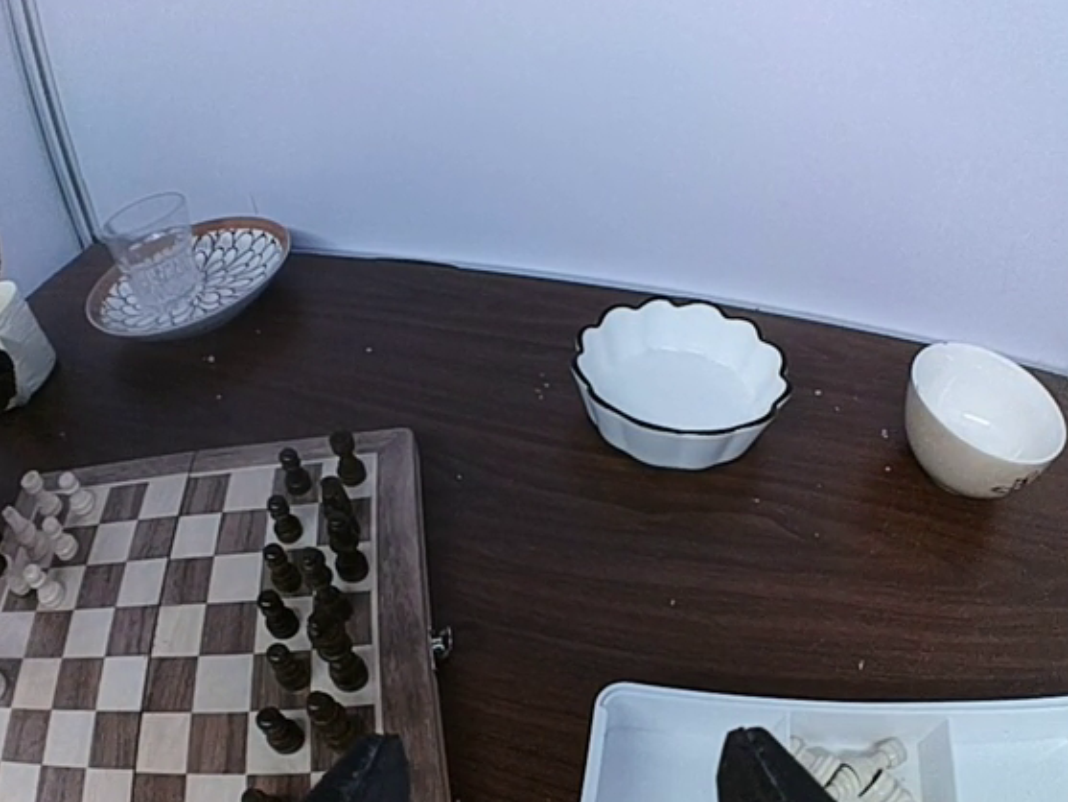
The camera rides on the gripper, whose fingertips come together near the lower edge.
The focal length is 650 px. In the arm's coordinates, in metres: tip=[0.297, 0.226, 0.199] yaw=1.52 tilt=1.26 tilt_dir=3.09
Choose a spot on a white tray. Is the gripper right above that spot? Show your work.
White tray: at (700, 724)
Spot straight below the gripper: below the image
Error right in the image: about 0.058 m
Error up in the image: about 0.073 m
Image right, in the arm's axes = (cos(yaw), sin(yaw)) = (cos(1.52), sin(1.52)) = (0.051, 0.999)
Image up, in the arm's axes = (-sin(yaw), cos(yaw)) = (-0.999, 0.051)
Move = error right * image right + error up * image up = 0.058 * (0.051, 0.999) + 0.073 * (-0.999, 0.051) = (-0.070, 0.062) m
Goal = tip + move = (0.297, 0.226) + (-0.070, 0.062) = (0.227, 0.288) m
Length of the move = sqrt((-0.070)^2 + 0.062^2) = 0.094 m
Lined up (within 0.02 m)? 0.094 >= 0.02, so no
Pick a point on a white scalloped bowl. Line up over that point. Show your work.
White scalloped bowl: at (677, 377)
Spot straight below the gripper: below the image
Error right in the image: about 0.080 m
Error up in the image: about 0.322 m
Image right, in the arm's axes = (cos(yaw), sin(yaw)) = (cos(1.52), sin(1.52)) = (0.051, 0.999)
Image up, in the arm's axes = (-sin(yaw), cos(yaw)) = (-0.999, 0.051)
Move = error right * image right + error up * image up = 0.080 * (0.051, 0.999) + 0.322 * (-0.999, 0.051) = (-0.318, 0.096) m
Goal = tip + move = (0.297, 0.226) + (-0.318, 0.096) = (-0.021, 0.322) m
Length of the move = sqrt((-0.318)^2 + 0.096^2) = 0.332 m
Already lined up (within 0.02 m)? 0.332 >= 0.02, so no
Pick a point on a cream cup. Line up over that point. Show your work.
Cream cup: at (982, 419)
Spot straight below the gripper: below the image
Error right in the image: about 0.299 m
Error up in the image: about 0.262 m
Image right, in the arm's axes = (cos(yaw), sin(yaw)) = (cos(1.52), sin(1.52)) = (0.051, 0.999)
Image up, in the arm's axes = (-sin(yaw), cos(yaw)) = (-0.999, 0.051)
Move = error right * image right + error up * image up = 0.299 * (0.051, 0.999) + 0.262 * (-0.999, 0.051) = (-0.246, 0.312) m
Goal = tip + move = (0.297, 0.226) + (-0.246, 0.312) = (0.051, 0.538) m
Length of the move = sqrt((-0.246)^2 + 0.312^2) = 0.397 m
Already lined up (within 0.02 m)? 0.397 >= 0.02, so no
